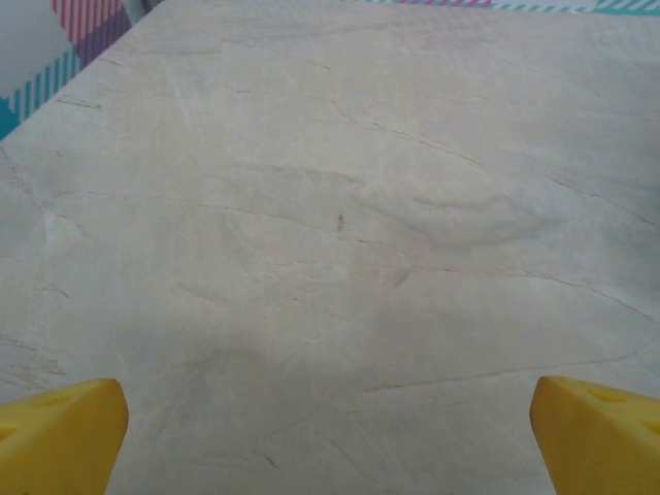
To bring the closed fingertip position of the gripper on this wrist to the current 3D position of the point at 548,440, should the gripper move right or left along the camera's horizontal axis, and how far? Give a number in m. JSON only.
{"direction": "right", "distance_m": 0.048}

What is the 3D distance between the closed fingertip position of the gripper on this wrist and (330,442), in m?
0.053

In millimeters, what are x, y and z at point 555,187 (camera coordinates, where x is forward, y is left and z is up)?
(207, -119, 32)

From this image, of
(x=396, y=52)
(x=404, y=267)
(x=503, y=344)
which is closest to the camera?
(x=503, y=344)

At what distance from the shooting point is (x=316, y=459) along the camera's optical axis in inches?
5.27

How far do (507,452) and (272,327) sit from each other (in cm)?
9.5

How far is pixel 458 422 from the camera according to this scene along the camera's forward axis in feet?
0.455

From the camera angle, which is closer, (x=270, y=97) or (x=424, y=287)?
(x=424, y=287)

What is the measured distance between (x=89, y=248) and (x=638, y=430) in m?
0.212

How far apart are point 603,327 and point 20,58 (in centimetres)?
41.4

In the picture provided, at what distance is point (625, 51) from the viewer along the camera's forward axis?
0.940ft

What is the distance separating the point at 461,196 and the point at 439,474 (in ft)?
0.424

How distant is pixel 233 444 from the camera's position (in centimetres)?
13.8

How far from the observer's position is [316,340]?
6.31 inches

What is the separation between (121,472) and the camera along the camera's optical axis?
0.439 ft

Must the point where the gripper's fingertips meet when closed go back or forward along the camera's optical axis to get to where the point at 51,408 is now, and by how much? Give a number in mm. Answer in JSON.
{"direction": "back", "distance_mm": 18}

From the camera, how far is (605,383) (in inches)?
5.69

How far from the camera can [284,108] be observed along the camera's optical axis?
0.854 ft

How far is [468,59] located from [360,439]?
0.880 ft

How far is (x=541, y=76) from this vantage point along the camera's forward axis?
0.271m

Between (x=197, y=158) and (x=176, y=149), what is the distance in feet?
0.057

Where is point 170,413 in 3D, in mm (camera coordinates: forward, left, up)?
(145, 55, -59)

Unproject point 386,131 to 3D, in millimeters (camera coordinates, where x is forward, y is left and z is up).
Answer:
(241, -37, 70)

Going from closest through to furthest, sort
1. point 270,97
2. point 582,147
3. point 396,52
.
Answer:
1. point 582,147
2. point 270,97
3. point 396,52

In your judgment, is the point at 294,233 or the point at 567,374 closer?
the point at 567,374

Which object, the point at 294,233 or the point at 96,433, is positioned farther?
the point at 294,233

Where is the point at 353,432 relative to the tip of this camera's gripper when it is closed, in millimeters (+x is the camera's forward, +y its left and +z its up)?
(46, -9, -28)
